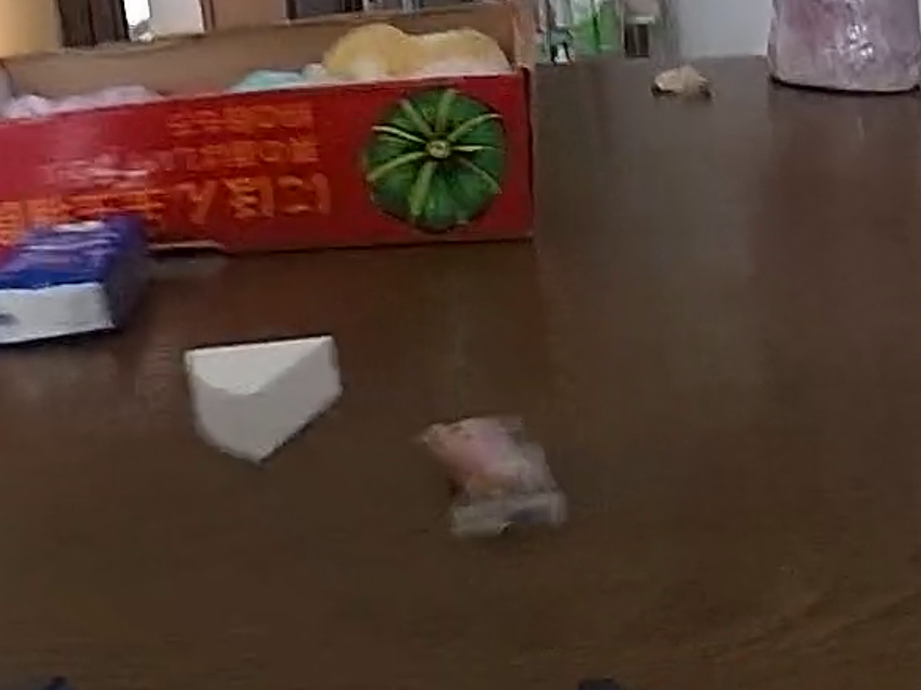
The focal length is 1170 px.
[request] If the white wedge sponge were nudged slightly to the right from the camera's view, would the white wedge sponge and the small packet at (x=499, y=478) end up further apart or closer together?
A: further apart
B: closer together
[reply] B
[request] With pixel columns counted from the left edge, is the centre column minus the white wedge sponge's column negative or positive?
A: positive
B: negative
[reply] A
